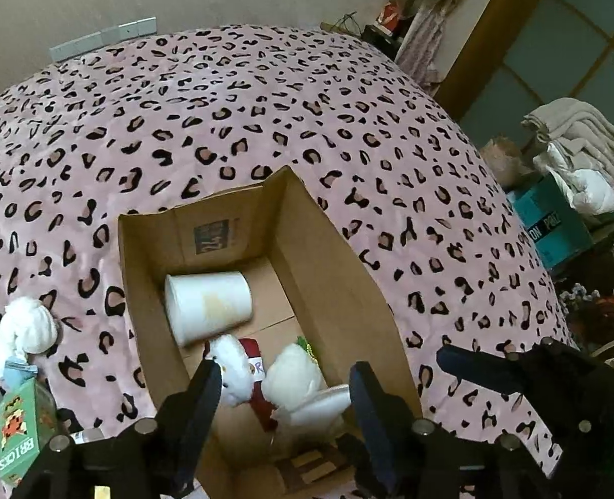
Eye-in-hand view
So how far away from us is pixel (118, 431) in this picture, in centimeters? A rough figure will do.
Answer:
25 cm.
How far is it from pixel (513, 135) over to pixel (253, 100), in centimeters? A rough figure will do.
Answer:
135 cm.
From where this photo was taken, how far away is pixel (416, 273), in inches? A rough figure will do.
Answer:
17 in.
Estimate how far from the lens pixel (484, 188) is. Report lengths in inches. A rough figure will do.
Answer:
23 in.
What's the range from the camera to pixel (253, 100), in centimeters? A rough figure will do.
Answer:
52 cm.
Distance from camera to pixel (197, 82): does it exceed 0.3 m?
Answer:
Yes.
